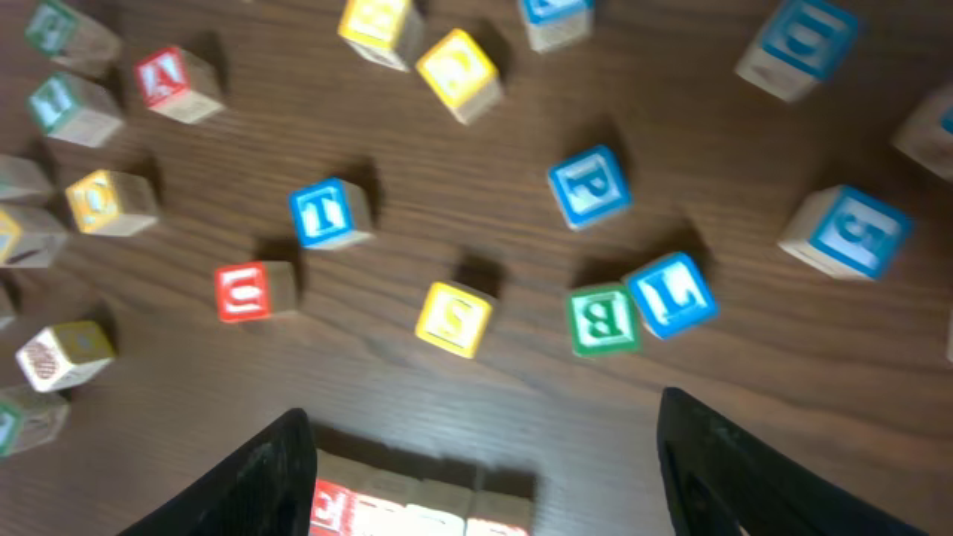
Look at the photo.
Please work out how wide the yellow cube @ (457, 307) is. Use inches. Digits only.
1.3

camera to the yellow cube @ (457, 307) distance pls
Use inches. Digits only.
9.4

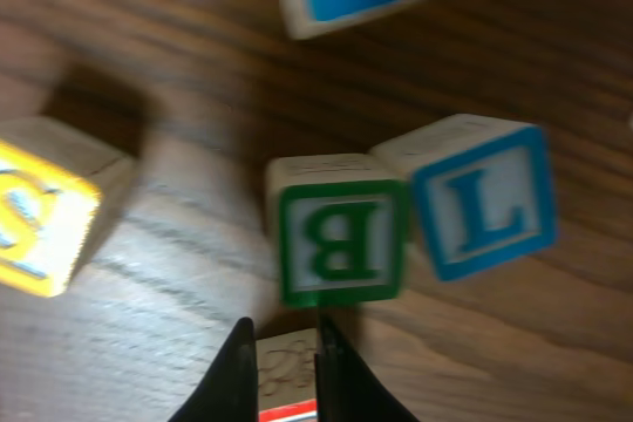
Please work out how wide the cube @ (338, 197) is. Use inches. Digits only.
1.2

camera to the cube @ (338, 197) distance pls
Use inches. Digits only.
3.3

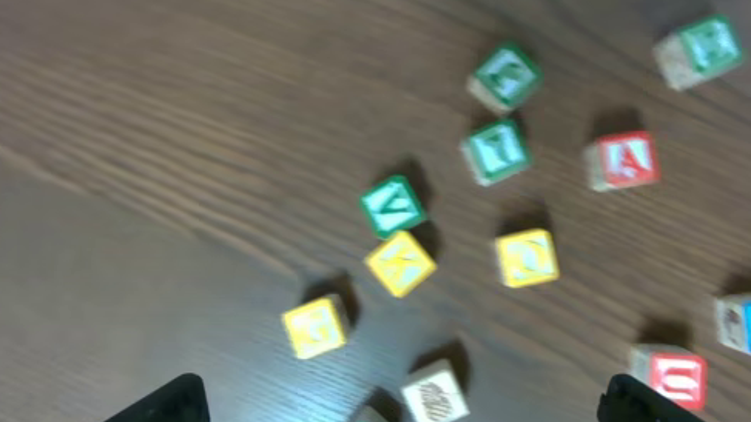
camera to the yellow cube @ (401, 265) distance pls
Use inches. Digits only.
11.9

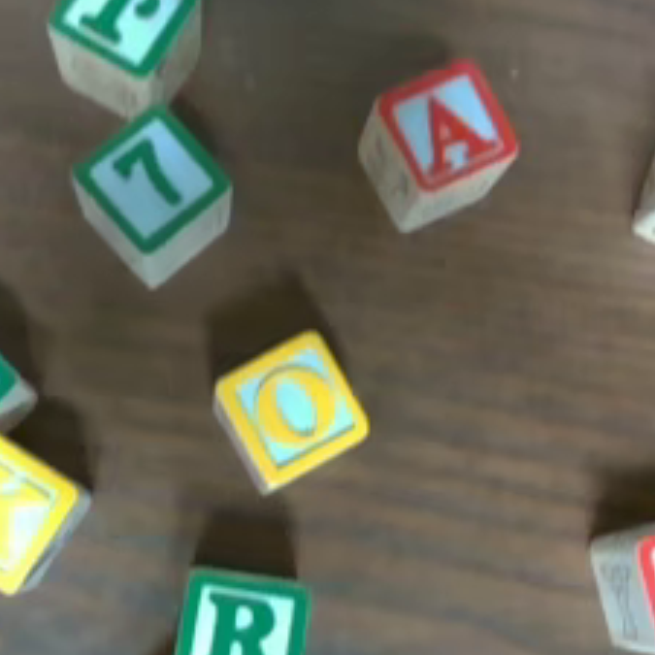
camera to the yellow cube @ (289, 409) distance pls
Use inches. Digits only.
9.1

